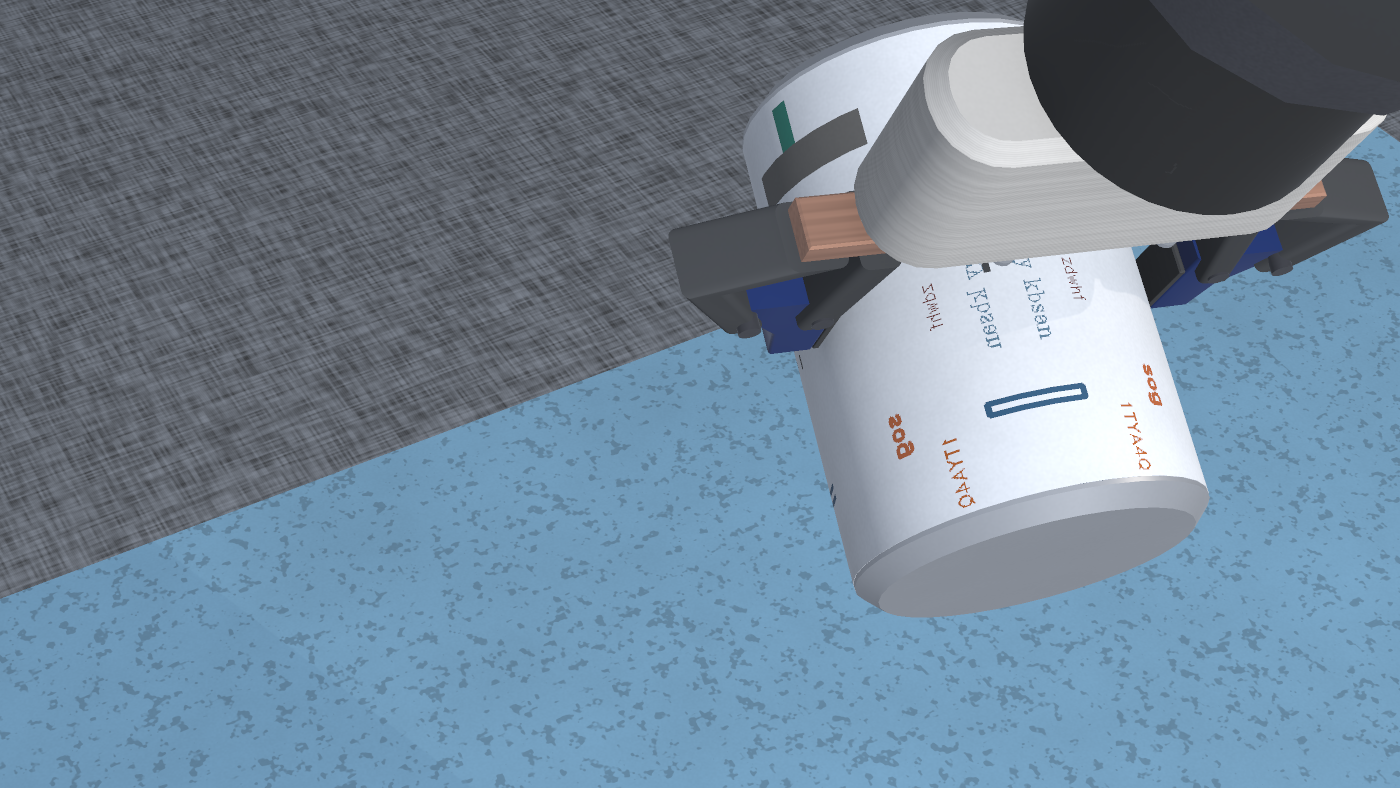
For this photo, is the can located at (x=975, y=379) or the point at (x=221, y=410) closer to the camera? can located at (x=975, y=379)
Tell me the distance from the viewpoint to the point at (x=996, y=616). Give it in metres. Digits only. 0.580
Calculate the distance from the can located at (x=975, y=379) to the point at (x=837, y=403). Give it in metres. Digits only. 0.032
